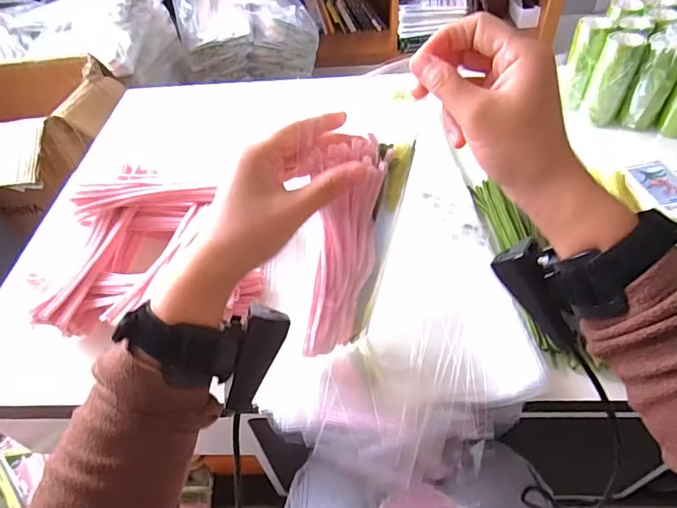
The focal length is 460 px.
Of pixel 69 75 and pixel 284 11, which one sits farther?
pixel 284 11

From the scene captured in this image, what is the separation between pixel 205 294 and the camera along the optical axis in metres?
0.27

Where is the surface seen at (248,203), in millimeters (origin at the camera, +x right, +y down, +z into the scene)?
(-52, -29, 270)

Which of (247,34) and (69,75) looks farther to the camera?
(247,34)

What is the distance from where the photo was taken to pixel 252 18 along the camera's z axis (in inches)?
68.67

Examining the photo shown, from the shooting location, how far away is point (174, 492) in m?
0.28

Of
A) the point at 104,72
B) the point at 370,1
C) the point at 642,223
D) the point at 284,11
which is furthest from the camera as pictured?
the point at 370,1

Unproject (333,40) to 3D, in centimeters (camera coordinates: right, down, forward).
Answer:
(-2.9, -115.4, 249.5)

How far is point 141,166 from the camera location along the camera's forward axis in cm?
76.2

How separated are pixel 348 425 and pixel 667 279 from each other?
1.190ft

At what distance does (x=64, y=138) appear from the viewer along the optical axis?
3.721 feet

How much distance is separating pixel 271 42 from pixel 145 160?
119.6 centimetres

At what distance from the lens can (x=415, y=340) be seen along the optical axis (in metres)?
0.57

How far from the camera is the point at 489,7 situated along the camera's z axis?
249.3 centimetres

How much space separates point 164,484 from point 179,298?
0.377ft

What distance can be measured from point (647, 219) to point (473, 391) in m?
0.33

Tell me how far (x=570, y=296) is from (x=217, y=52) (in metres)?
1.79

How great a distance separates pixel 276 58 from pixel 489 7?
1.38 meters

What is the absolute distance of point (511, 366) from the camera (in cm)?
53.4

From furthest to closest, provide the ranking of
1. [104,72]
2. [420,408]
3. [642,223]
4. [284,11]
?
[284,11] → [104,72] → [420,408] → [642,223]

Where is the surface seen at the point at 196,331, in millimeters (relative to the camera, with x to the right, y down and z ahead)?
(-85, 46, 274)

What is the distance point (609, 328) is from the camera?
25.1 cm

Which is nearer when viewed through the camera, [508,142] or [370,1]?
[508,142]
